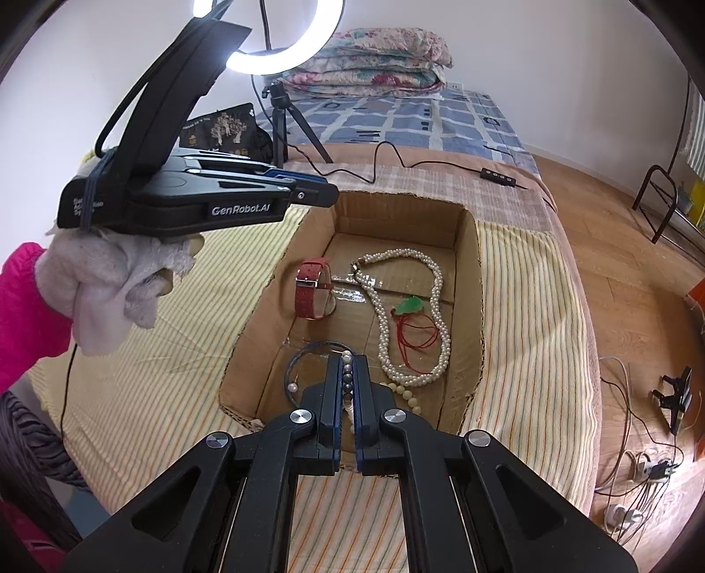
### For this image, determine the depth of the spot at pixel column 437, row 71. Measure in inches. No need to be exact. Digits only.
29

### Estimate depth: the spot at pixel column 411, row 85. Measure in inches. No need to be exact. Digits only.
32

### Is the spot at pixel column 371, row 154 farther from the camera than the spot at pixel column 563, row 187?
No

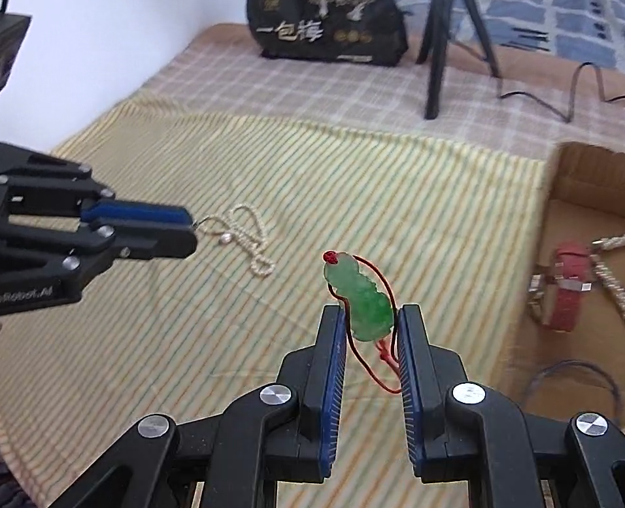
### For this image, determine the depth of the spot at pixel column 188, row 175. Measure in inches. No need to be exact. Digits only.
17

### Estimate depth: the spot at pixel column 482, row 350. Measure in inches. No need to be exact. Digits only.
10

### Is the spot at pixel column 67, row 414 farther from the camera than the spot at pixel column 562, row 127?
No

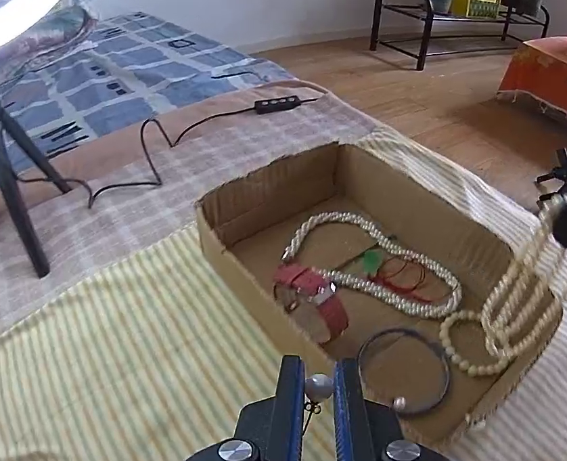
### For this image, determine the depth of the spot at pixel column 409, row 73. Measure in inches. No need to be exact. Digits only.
67

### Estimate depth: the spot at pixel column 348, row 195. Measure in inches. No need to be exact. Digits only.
16

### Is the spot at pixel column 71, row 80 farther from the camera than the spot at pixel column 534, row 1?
No

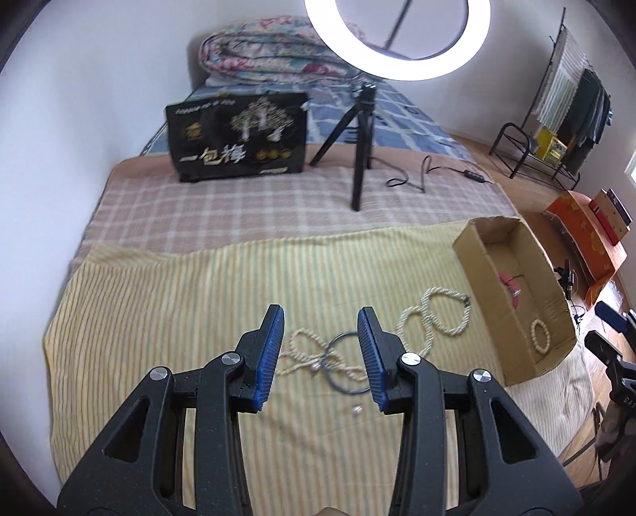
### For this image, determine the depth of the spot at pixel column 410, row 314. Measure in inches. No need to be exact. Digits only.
11

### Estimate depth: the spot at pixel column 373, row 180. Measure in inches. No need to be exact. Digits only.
17

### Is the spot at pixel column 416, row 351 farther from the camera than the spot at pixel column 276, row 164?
No

